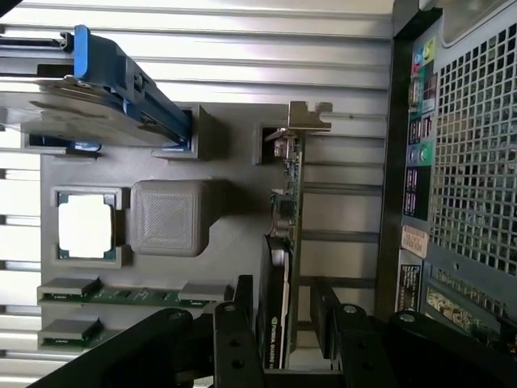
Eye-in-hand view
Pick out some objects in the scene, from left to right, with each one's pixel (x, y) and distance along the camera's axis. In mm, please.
- green RAM module: [104, 335], 264 mm
- green RAM module: [125, 296], 251 mm
- gray plastic box: [172, 218], 120 mm

